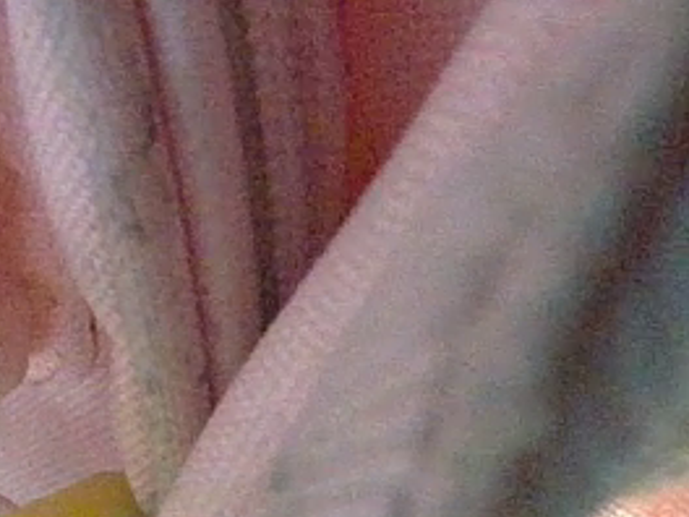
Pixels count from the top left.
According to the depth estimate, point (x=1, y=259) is 9 centimetres from the camera.
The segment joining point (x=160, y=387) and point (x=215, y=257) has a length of 1 centimetre.
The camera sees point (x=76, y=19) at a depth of 7 centimetres.
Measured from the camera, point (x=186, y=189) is 7 centimetres away.
